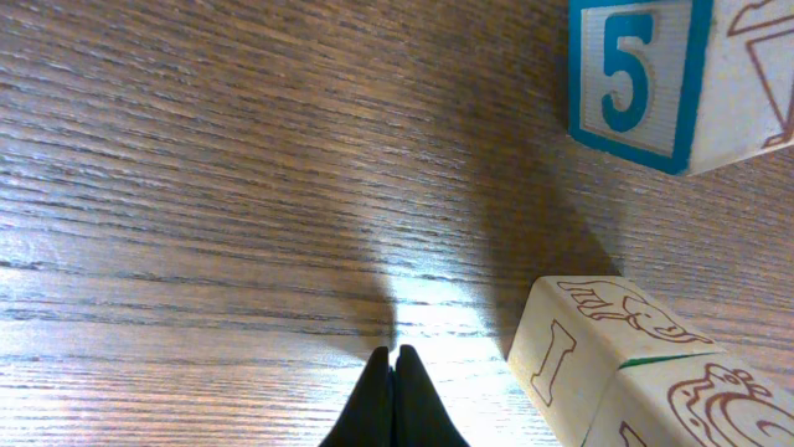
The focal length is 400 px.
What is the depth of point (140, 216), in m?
0.073
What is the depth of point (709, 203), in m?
0.107
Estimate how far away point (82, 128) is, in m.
0.065
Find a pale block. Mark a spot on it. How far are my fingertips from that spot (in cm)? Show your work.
Where the fingertips would meet: pixel (394, 366), depth ≈ 9.5 cm
Pale block: pixel (597, 327), depth ≈ 8.5 cm
Forward = object depth - fingertip depth = 8.5 - 9.5 = -1.0 cm
Right of the fingertips ≈ 4.3 cm
Down from the fingertips ≈ -1.2 cm
Straight-line distance = √(forward² + right² + down²) = √((-1.0)² + 4.3² + (-1.2)²) = 4.6 cm
